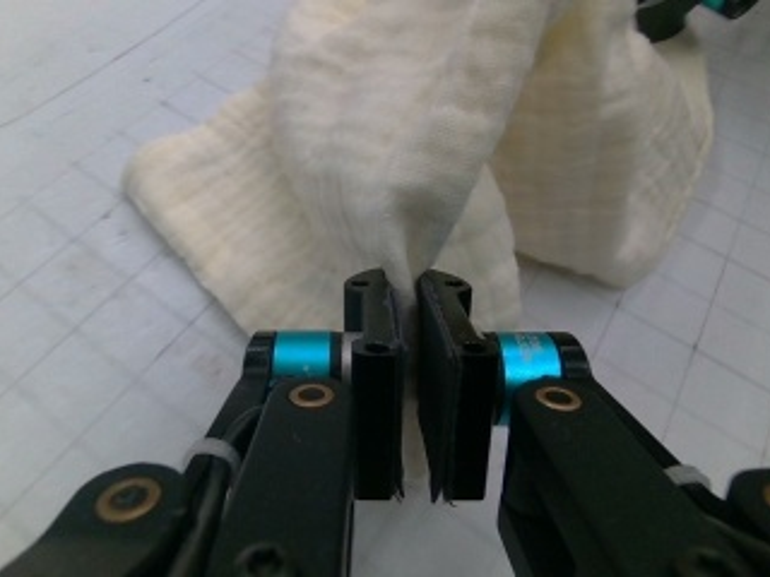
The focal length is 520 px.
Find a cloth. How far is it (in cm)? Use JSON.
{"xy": [407, 155], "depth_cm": 9.4}
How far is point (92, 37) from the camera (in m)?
0.207
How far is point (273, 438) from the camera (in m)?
0.061
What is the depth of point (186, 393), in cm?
13.4
